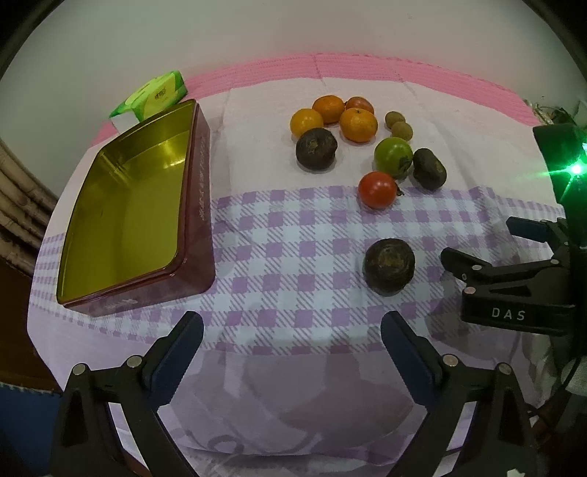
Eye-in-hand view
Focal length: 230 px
I'd like to know the distance between the surface at column 395, row 186 and the surface at column 293, row 205. In centimeters, please. Number only. 8.7
I'd like to know the distance between the surface at column 326, row 433 and the surface at column 403, row 341. In centimeters, please. Number only. 9.6
I'd like to know the distance between the surface at column 403, row 115 and the surface at column 275, row 107. In centimeters, please. Number only. 17.1
Looking at this photo, what's the depth of the surface at column 275, row 107 in centimeters? Number only. 25.9
